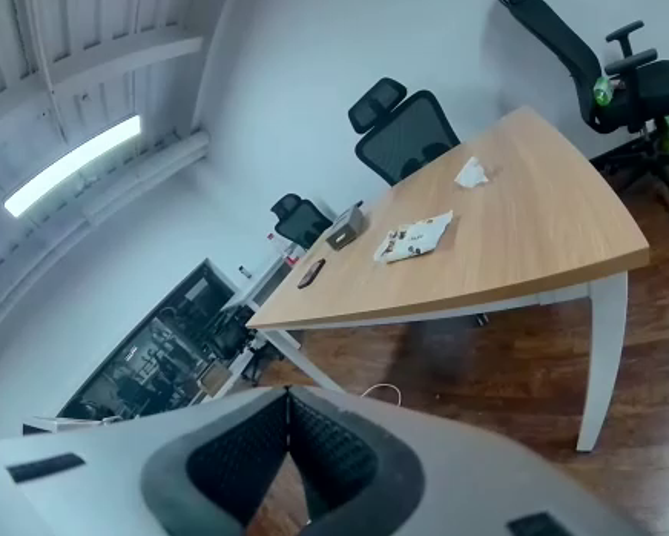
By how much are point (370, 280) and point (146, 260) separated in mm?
3076

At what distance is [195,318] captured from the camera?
2.74 metres

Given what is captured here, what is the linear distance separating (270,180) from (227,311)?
1610 millimetres

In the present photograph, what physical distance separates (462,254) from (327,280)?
1.469ft

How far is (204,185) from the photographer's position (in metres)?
2.91

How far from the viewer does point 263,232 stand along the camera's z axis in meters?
3.20

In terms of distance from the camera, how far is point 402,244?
0.49 meters

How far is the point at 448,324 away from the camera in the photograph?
1.25 m

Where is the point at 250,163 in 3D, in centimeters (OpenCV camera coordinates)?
(-93.6, -123.5, 246.6)

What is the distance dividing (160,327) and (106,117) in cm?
251.7

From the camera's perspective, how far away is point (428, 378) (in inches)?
42.02

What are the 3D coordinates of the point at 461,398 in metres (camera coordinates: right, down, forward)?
(0.555, 0.537, 0.879)

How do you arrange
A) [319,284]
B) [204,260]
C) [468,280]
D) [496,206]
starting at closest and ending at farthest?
1. [468,280]
2. [496,206]
3. [319,284]
4. [204,260]

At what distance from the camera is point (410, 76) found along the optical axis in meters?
1.30

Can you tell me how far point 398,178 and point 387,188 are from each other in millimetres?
687

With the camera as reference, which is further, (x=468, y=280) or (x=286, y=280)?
(x=286, y=280)

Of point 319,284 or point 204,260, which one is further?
point 204,260

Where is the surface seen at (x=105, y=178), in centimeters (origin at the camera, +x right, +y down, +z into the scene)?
(-280.5, -118.8, 195.3)

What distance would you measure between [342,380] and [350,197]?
1599 mm

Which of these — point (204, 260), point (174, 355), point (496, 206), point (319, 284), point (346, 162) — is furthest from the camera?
point (204, 260)

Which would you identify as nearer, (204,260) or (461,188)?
(461,188)

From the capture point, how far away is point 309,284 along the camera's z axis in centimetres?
85.7

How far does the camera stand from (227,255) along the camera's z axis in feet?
9.82
